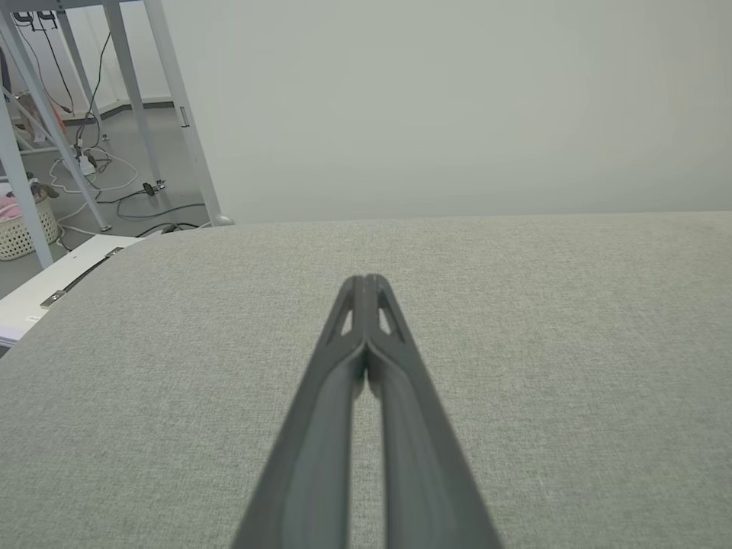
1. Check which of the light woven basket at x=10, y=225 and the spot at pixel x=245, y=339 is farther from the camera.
It's the light woven basket at x=10, y=225.
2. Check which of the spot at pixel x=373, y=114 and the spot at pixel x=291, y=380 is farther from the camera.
It's the spot at pixel x=373, y=114.
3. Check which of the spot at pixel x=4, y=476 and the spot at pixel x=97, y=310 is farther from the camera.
It's the spot at pixel x=97, y=310.
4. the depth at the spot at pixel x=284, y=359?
Estimated at 28.5 centimeters.
